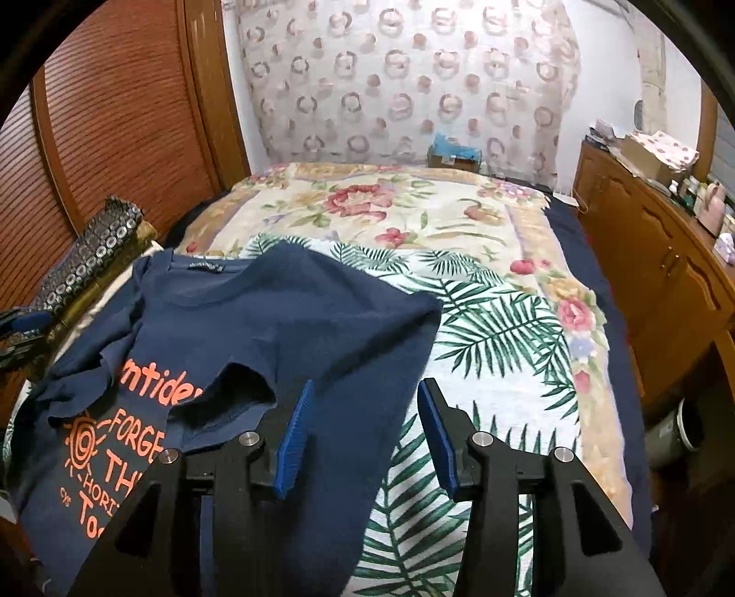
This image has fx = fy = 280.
From the camera's point of view, which is nearer: the palm-leaf bedspread at pixel x=496, y=331 or pixel x=527, y=177?
Answer:
The palm-leaf bedspread at pixel x=496, y=331
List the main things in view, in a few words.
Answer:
bed, dark blue shirt, pillow, curtain, wooden cabinet, bin, grippers
If I'm looking through this camera, how far away is pixel x=122, y=253?
Answer:
About 274 mm
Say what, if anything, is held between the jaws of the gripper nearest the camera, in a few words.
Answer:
nothing, the jaws are open
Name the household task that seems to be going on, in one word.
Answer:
folding
What's the distance from my viewpoint to pixel x=590, y=304?
Answer:
About 605 mm
